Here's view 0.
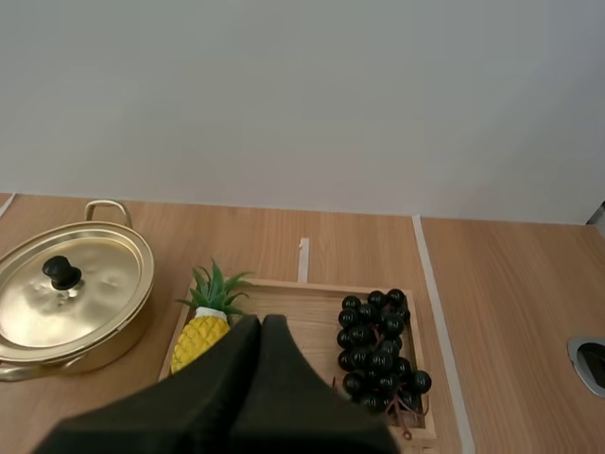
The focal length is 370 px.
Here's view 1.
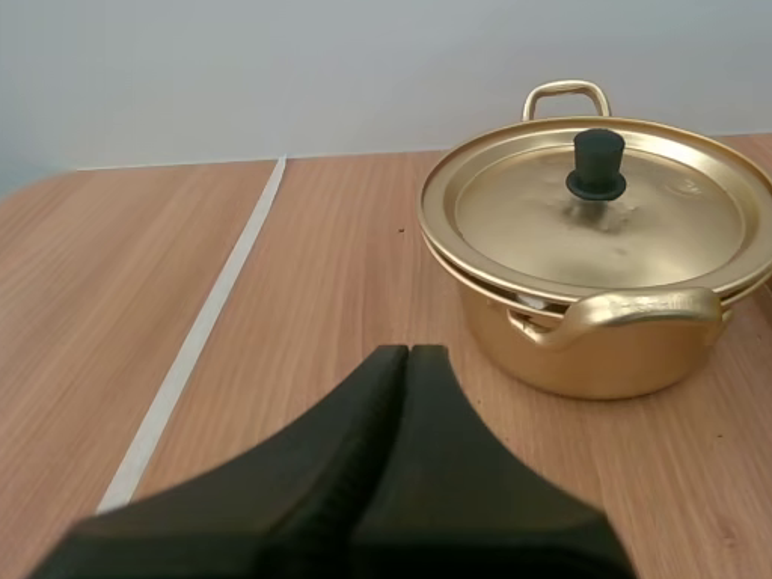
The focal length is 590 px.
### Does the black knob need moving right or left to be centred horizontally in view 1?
Left

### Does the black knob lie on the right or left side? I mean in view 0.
Left

